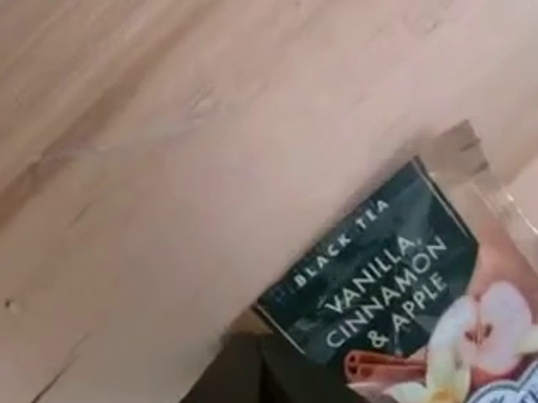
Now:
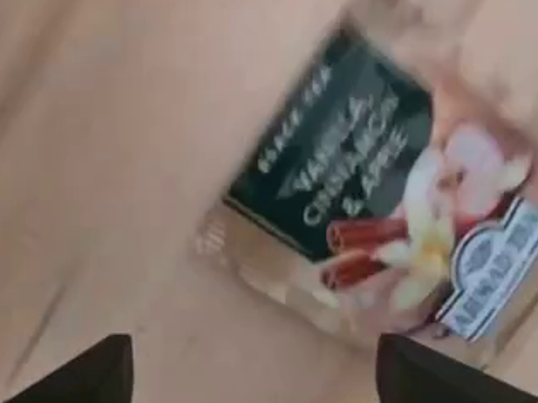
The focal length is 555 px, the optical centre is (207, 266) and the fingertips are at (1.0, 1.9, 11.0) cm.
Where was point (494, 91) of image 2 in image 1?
[536, 255]
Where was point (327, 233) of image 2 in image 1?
[346, 358]
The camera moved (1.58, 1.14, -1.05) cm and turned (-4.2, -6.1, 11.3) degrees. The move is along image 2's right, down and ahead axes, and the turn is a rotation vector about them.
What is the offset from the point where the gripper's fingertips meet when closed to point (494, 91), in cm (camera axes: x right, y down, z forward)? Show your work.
Same point in image 1: (536, 255)
Lens distortion: small
With the camera's turn undone = (536, 255) rotated by (4.2, 6.1, -11.3) degrees = (611, 136)
Shift in x = 611 - 494 = 117 px
Pixels from centre = 611 - 207 = 404 px
Depth = (focal length * move right - pixels from centre * move ahead) / shift = (555 * 1.58 - 404 * (-1.05)) / 117 = (876.9 - (-424.2)) / 117 = 1301.1 / 117 = 11.1 cm
Right of the camera = (x - centre x) * depth / focal length = (494 - 207) * 11.1 / 555 = 5.7 cm
Down from the camera = (y - centre y) * depth / focal length = (91 - 266) * 11.1 / 555 = -3.5 cm
Offset = (right, down, depth) - fingertips = (5.7, -3.5, 11.1) - (1.0, 1.9, 11.0) = (4.7, -5.4, 0.1) cm
Is that point where the fingertips would close? no
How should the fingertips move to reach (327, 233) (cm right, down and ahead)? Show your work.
Same point in image 1: (346, 358)
Lens distortion: small
With the camera's turn undone = (346, 358) rotated by (4.2, 6.1, -11.3) degrees = (421, 284)
Shift in x = 421 - 327 = 94 px
Pixels from centre = 421 - 207 = 214 px
Depth = (focal length * move right - pixels from centre * move ahead) / shift = (555 * 1.58 - 214 * (-1.05)) / 94 = (876.9 - (-224.7)) / 94 = 1101.6 / 94 = 11.7 cm
Right of the camera = (x - centre x) * depth / focal length = (327 - 207) * 11.7 / 555 = 2.5 cm
Down from the camera = (y - centre y) * depth / focal length = (233 - 266) * 11.7 / 555 = -0.7 cm
Offset = (right, down, depth) - fingertips = (2.5, -0.7, 11.7) - (1.0, 1.9, 11.0) = (1.5, -2.6, 0.7) cm
Is that point where the fingertips would close? no
